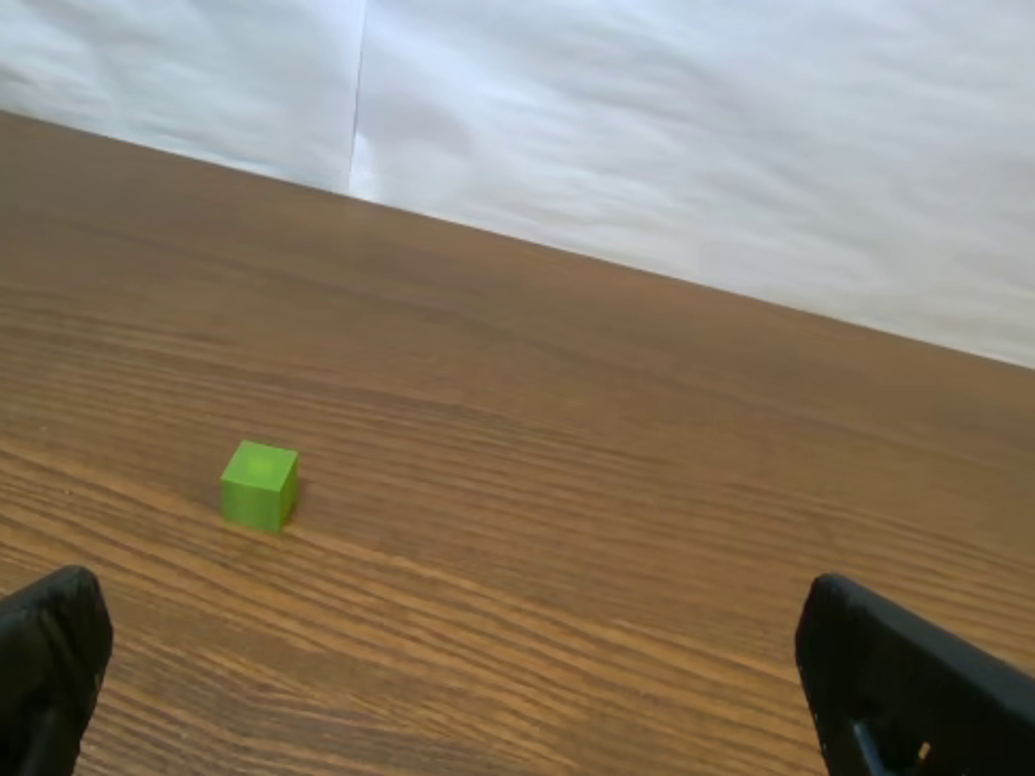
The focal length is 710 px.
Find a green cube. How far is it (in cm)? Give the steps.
Position in the image: (264, 466)
Edges: (250, 527), (268, 447)
Size in the image = sqrt((268 - 250)^2 + (527 - 447)^2) = 82 px
Actual size ≈ 3.6 cm
Distance from the camera = focal length * actual size / size in the image = 710 * 3.6 / 82 = 31.2 cm
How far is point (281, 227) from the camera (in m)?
0.564
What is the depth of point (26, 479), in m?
0.312
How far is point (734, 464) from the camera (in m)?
0.410
